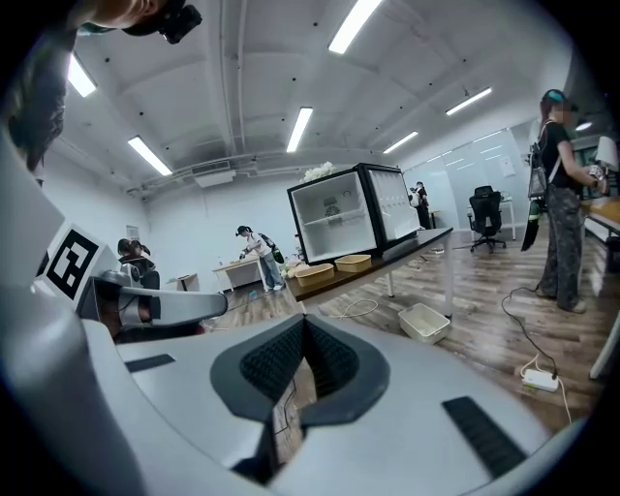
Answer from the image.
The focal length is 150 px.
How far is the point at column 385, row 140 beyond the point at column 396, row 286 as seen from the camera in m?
2.30
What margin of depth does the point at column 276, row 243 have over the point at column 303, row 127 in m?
1.71
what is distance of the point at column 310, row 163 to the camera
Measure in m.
3.99
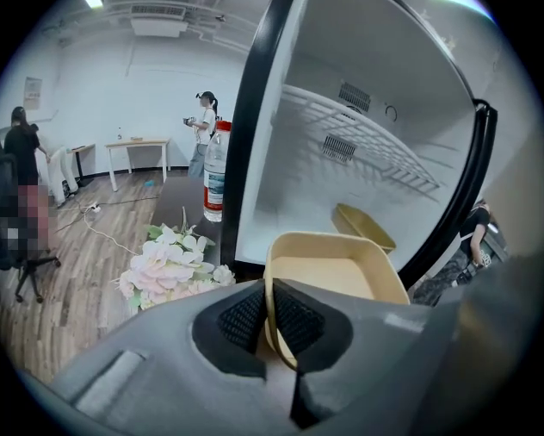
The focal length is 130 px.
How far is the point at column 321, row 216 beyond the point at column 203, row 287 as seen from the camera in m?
0.22
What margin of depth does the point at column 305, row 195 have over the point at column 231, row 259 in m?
0.17
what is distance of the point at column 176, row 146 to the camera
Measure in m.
2.19
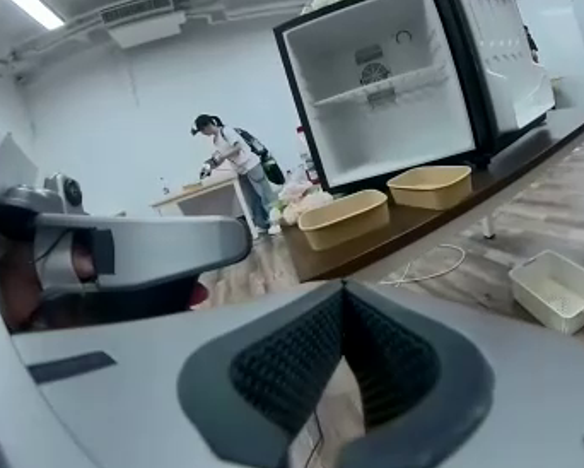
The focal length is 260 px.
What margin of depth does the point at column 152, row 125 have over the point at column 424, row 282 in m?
2.01
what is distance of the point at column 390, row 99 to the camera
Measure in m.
0.68
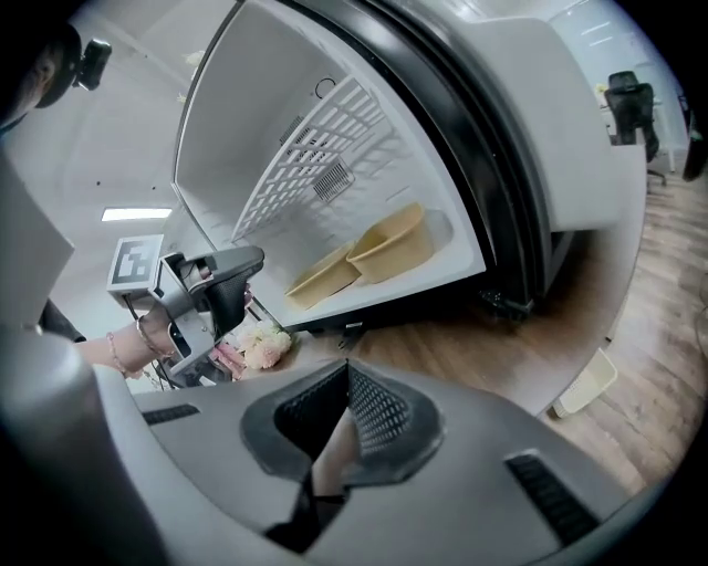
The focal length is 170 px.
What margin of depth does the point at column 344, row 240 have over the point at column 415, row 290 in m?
0.24
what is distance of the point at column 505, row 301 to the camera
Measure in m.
0.11
